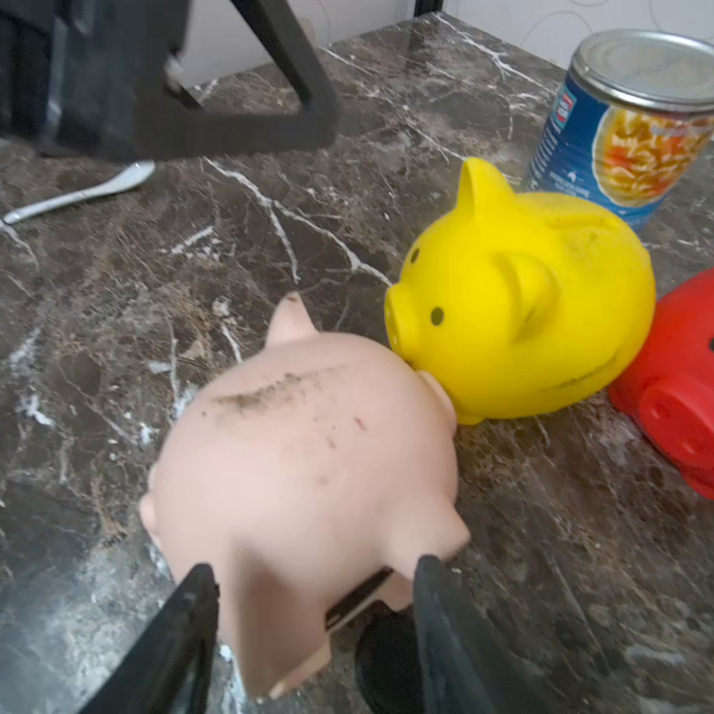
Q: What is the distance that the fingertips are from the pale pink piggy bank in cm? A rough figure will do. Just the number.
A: 3
